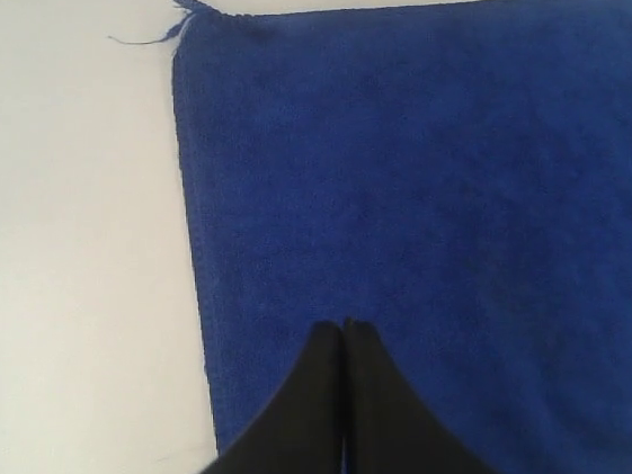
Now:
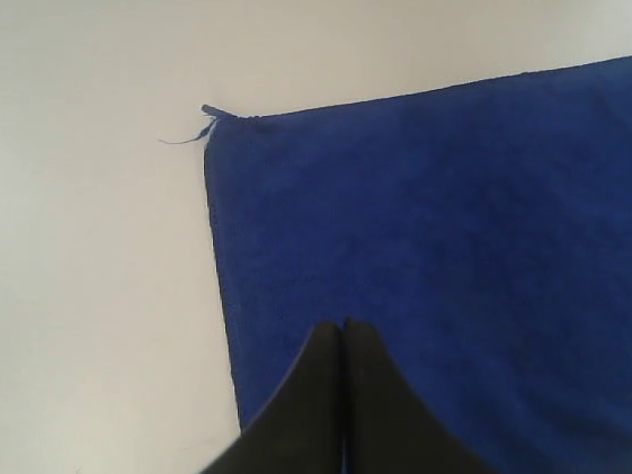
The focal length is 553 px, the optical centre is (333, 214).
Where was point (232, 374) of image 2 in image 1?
[206, 369]
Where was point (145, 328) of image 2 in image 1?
[94, 303]
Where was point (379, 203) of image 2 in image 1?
[400, 153]
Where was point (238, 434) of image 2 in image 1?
[215, 443]
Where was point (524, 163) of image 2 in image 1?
[581, 115]
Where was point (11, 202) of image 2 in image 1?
out of view
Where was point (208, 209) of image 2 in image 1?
[179, 145]
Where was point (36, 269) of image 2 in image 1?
out of view
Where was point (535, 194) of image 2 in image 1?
[590, 156]
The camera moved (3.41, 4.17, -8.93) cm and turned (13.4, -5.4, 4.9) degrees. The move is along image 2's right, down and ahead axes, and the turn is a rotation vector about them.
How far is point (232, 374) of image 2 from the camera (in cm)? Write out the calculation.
Same point in image 1: (206, 369)
Lens distortion: small
Corrected for the turn = (206, 369) rotated by (-13.4, 5.4, -4.9) degrees = (271, 526)
Shift in y = 526 - 374 = 152 px
Pixels from centre = 526 - 214 = 312 px
Depth = (focal length * move down - pixels from centre * move ahead) / shift = (553 * 4.17 - 312 * (-8.93)) / 152 = (2306.01 - (-2786.16)) / 152 = 5092.17 / 152 = 33.5 cm
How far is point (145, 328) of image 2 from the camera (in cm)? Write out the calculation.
Same point in image 1: (94, 303)
Lens distortion: small
Corrected for the turn = (94, 303) rotated by (-13.4, 5.4, -4.9) degrees = (153, 457)
Shift in y = 457 - 328 = 129 px
Pixels from centre = 457 - 214 = 243 px
Depth = (focal length * move down - pixels from centre * move ahead) / shift = (553 * 4.17 - 243 * (-8.93)) / 129 = (2306.01 - (-2169.99)) / 129 = 4476 / 129 = 34.7 cm
